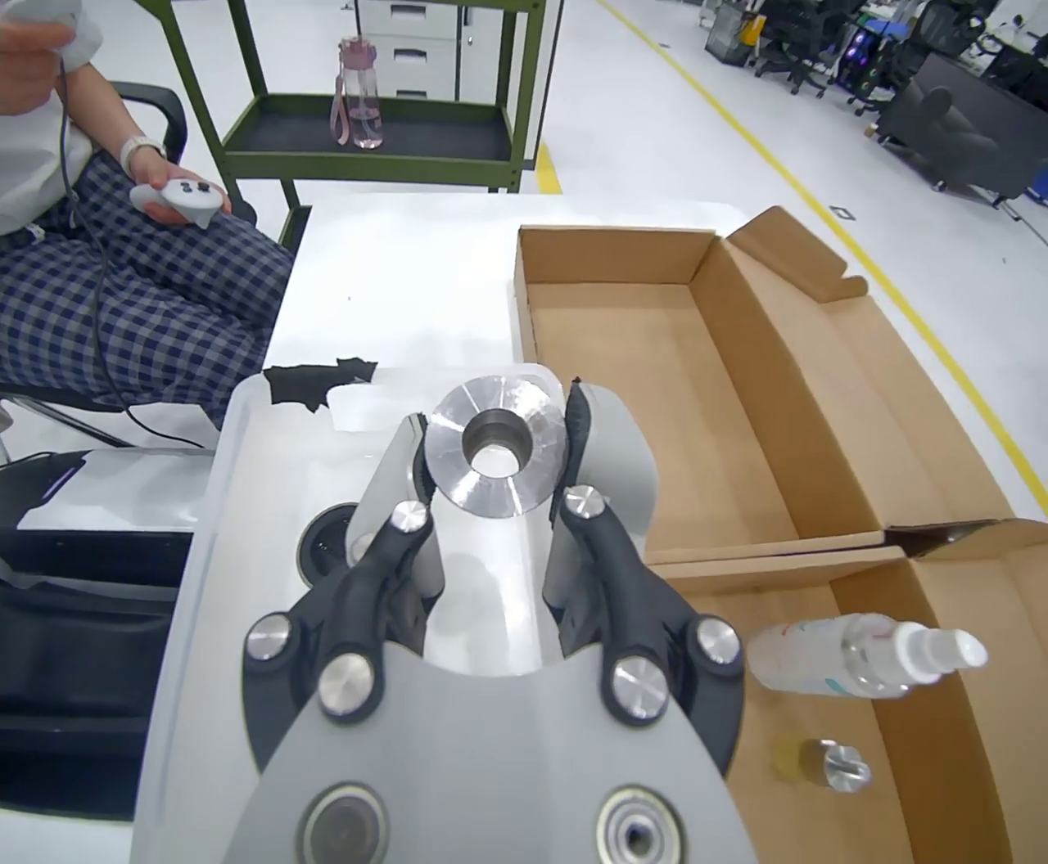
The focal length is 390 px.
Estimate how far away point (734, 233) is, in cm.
39.3
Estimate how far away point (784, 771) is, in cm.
22.2
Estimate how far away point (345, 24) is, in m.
2.656
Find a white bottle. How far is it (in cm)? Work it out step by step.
Pixel: (849, 655)
Opposite edges: (867, 614), (867, 696)
Apparent span = 696 - 614 = 82 px
Physical span ~ 3.8 cm
Distance = focal length * physical span / apparent span = 390 * 3.8 / 82 = 18.1 cm
